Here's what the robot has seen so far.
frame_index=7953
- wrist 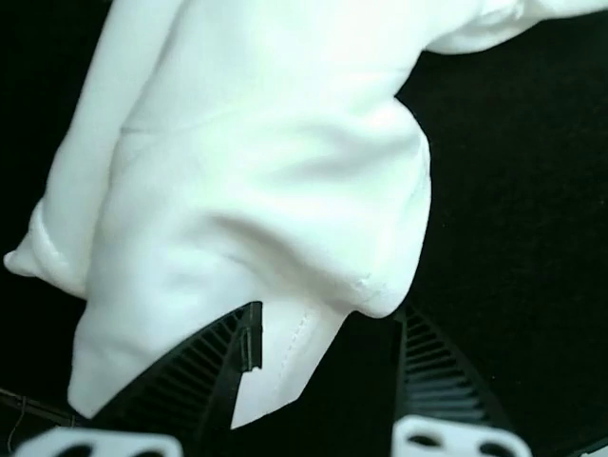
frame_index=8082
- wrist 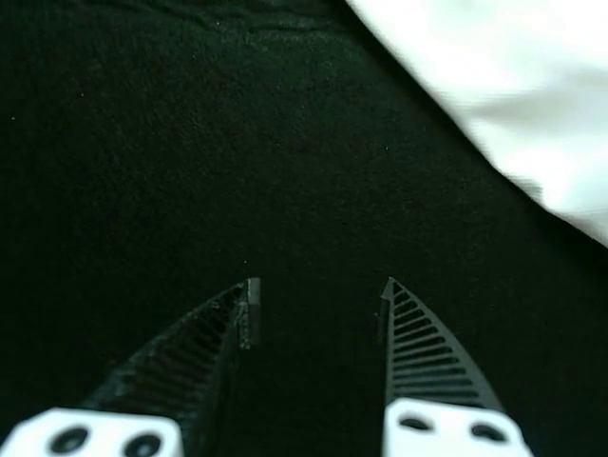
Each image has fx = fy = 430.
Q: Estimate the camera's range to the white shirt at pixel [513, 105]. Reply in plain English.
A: It's roughly 20.0cm from the lens.
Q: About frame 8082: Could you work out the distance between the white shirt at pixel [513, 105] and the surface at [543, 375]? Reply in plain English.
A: I get 12.4cm.
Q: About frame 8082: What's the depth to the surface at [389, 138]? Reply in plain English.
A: Around 20.6cm.
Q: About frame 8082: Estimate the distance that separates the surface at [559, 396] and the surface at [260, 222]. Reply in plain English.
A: About 16.0cm.
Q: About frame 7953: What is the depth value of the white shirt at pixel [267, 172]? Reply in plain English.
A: I'd estimate 12.7cm.
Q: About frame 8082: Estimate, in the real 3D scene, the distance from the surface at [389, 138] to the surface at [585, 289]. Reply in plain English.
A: 11.1cm
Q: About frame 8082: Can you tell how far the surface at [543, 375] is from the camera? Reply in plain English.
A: Close to 19.9cm.
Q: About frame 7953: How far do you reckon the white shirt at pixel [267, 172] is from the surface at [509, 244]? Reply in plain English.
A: It comes to 8.6cm.
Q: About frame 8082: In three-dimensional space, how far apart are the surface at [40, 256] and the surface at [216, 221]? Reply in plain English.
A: 10.1cm
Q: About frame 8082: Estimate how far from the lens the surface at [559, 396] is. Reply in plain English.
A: Maybe 19.9cm.
